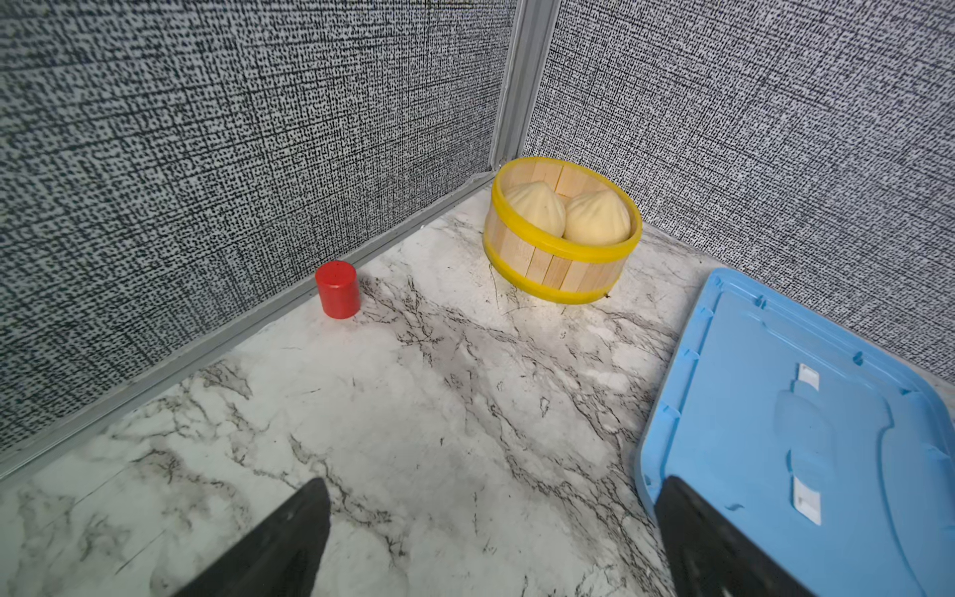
Between the red cup and the yellow steamer basket @ column 558, row 270, which is tinier in actual size?
Answer: red cup
Relative to the blue lid, tell me if the red cup is right or left in the image.
Answer: left
Using the red cup as the anchor, say whether the yellow steamer basket @ column 558, row 270 is right or left of it in the image.
Answer: right
quick one: in the image, would the blue lid go down or up to get to the red cup?
Answer: up
Down or up in the picture: which way must the blue lid go to end up at the yellow steamer basket @ column 558, row 270?
Answer: up
